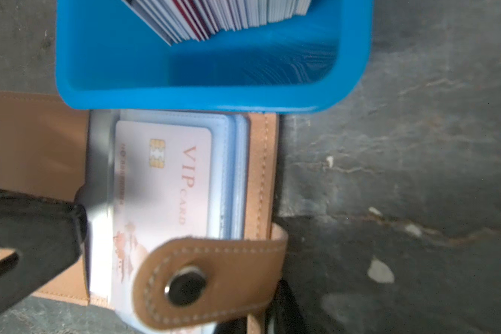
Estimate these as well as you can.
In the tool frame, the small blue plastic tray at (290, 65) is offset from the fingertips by 0.9 cm to the right, 7.2 cm up and 3.3 cm forward.
